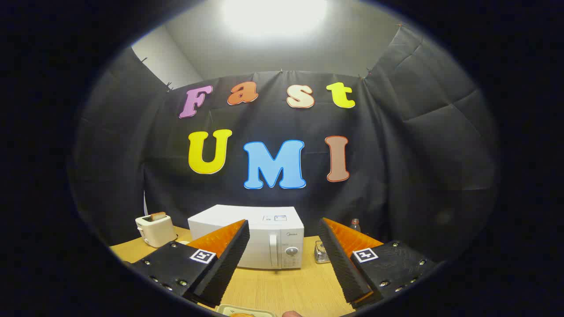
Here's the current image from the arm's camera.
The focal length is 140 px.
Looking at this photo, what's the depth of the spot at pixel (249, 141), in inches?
31.9 inches
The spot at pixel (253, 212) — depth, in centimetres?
53.7 centimetres
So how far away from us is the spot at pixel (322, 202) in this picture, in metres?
0.768 metres
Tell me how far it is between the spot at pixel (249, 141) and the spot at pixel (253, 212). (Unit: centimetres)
47.1 centimetres
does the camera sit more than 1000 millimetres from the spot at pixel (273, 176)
No
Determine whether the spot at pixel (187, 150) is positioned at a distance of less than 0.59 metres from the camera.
No
